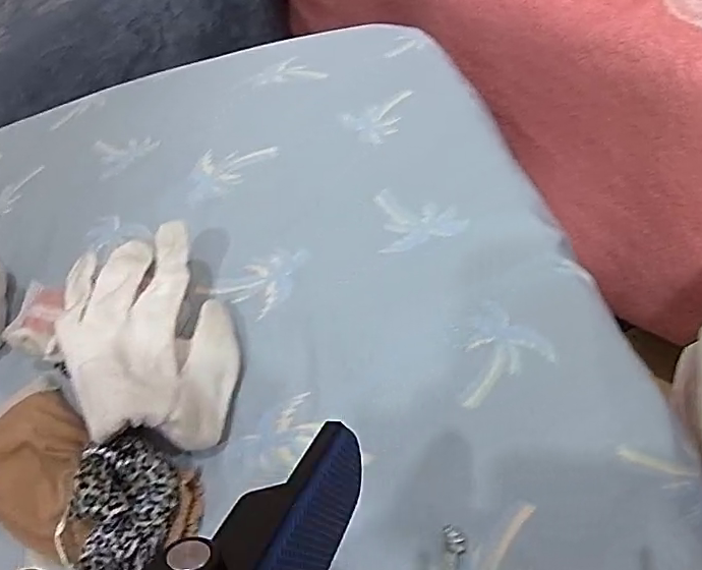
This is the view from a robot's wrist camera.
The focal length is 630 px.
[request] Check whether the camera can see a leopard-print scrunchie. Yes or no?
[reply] yes
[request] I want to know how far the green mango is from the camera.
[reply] I don't see any green mango in this image.
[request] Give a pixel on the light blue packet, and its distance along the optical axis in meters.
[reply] I don't see any light blue packet in this image.
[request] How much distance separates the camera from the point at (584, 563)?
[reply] about 0.196 m
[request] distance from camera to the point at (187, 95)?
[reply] about 0.412 m
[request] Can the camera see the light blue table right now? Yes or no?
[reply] yes
